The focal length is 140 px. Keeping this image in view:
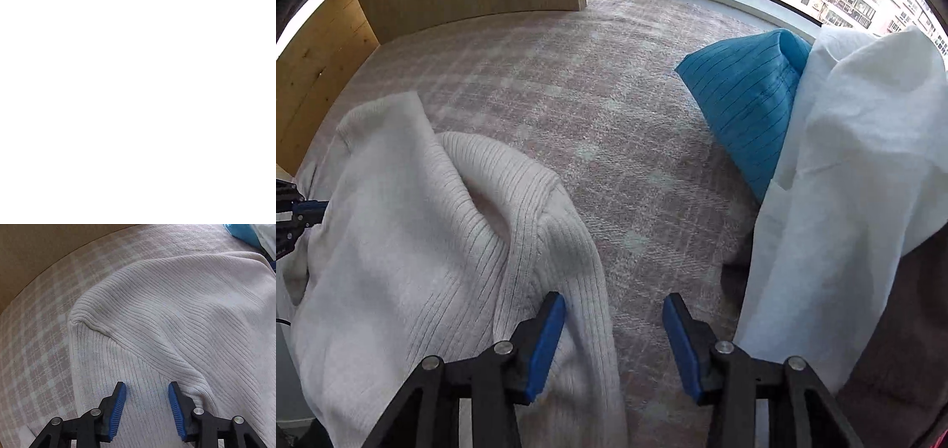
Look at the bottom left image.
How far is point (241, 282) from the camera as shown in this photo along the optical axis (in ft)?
0.478

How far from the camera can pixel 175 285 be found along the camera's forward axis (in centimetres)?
15.2

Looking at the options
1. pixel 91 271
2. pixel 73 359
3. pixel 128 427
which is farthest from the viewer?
pixel 91 271

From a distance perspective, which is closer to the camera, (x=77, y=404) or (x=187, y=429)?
(x=187, y=429)

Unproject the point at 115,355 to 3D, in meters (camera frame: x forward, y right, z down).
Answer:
(0.132, -0.022, 0.019)

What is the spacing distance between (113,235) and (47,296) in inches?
6.25

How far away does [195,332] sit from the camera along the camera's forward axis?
127 mm

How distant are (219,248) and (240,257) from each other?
40 mm

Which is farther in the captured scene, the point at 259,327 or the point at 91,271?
the point at 91,271

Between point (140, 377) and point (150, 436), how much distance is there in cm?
5.9

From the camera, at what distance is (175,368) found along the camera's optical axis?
11.8 cm

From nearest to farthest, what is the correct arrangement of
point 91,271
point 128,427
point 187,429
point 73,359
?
point 187,429 → point 128,427 → point 73,359 → point 91,271

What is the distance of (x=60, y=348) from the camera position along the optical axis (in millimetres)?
140

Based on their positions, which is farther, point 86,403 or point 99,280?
point 99,280

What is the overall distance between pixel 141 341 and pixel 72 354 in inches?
3.00

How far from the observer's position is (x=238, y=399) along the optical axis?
0.326 ft

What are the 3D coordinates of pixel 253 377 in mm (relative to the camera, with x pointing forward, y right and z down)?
(102, 120, 40)

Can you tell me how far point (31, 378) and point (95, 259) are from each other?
0.623 feet

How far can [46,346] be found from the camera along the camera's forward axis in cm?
14.5

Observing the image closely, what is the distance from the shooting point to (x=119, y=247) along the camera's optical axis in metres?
0.185

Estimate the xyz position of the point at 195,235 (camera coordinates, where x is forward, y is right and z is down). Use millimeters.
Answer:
(184, 97, -186)

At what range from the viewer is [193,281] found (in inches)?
5.98

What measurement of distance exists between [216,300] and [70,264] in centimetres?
22.3
